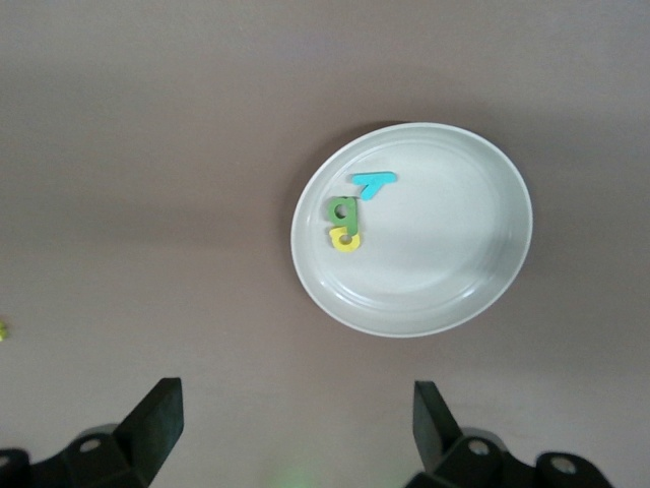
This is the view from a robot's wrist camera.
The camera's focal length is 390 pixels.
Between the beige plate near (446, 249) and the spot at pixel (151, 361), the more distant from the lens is the spot at pixel (151, 361).
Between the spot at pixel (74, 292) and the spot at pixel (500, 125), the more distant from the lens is the spot at pixel (74, 292).
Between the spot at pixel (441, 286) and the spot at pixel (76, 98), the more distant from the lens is the spot at pixel (441, 286).
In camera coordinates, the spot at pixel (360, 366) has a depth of 425 mm.
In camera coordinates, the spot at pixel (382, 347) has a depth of 412 mm.
